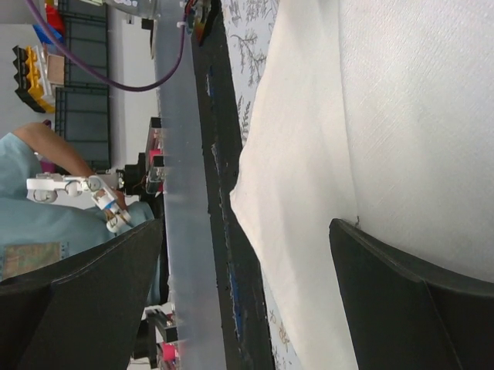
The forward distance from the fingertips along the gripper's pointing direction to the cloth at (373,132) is 0.017 m.
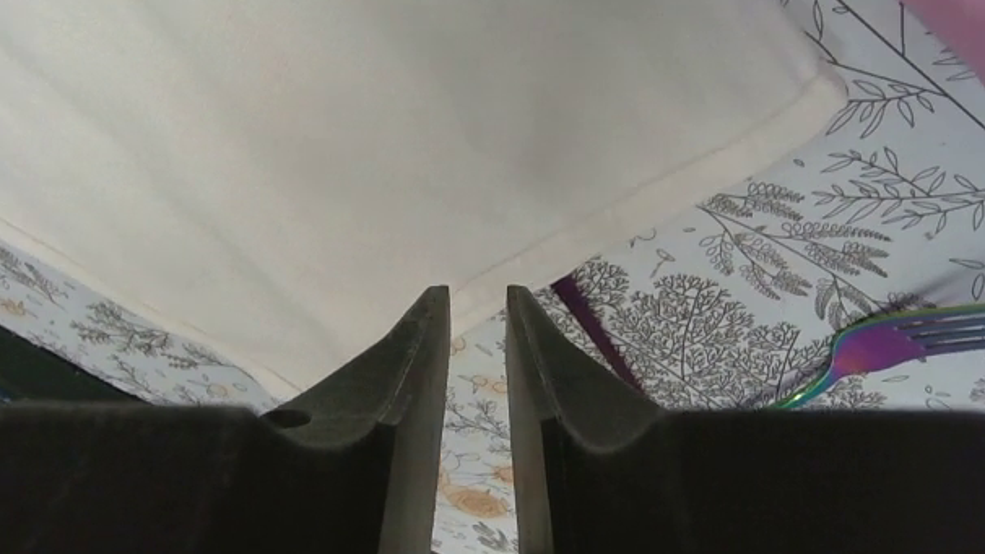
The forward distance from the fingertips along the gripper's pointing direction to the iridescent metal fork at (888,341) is 0.015 m.
